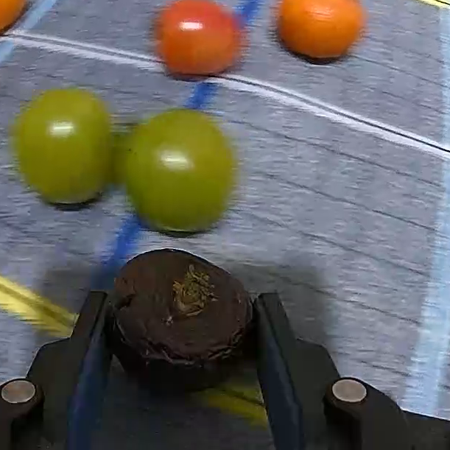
To put the dark brown round fruit at 181,325 at the red tomato at 199,35, which way in the frame must it move? Answer with up or down.
up
hey, quick one: if someone slid the red tomato at 199,35 over to the dark brown round fruit at 181,325, would it be getting closer to the camera or farther from it?
closer
Estimate the width of the dark brown round fruit at 181,325: is it below 90 mm? True or false?
true
